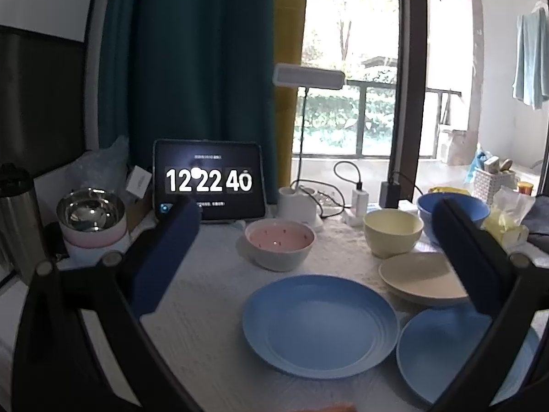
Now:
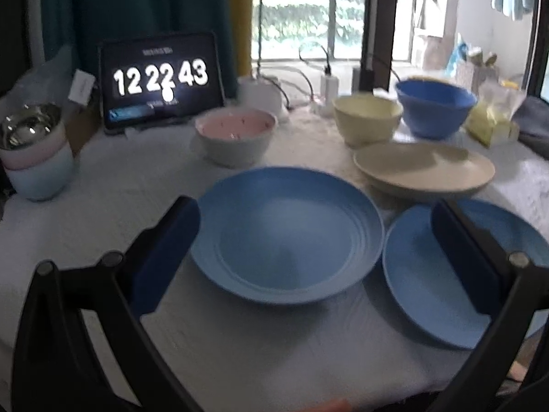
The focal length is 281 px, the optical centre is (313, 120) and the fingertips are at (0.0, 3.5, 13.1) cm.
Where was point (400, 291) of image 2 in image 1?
[409, 374]
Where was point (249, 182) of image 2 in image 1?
[290, 286]
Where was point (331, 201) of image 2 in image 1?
[357, 305]
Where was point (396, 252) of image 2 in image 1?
[409, 345]
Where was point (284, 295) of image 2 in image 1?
[316, 373]
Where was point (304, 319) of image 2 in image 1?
[332, 391]
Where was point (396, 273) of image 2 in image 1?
[407, 360]
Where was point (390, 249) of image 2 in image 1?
[404, 343]
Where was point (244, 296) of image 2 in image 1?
[284, 370]
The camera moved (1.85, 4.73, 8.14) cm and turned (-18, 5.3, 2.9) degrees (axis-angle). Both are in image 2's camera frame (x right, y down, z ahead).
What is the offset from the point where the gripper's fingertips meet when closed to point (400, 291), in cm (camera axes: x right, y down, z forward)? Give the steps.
In image 1: (409, 374)
Lens distortion: too large to triangulate
Depth ~ 20.0 cm
Right of the camera ~ 7.5 cm
Down from the camera ~ 14.7 cm
Offset = (right, down, depth) - fingertips = (7.5, 14.7, 20.0) - (0.0, 3.5, 13.1) = (7.5, 11.2, 6.9) cm
Between the fingers? no
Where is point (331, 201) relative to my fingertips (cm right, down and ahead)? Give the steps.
In image 1: (357, 305)
Lens distortion: too large to triangulate
Depth ~ 31.7 cm
Right of the camera ~ 2.1 cm
Down from the camera ~ 9.4 cm
Offset = (right, down, depth) - fingertips = (2.1, 9.4, 31.7) - (0.0, 3.5, 13.1) = (2.1, 5.9, 18.6) cm
Between the fingers? no
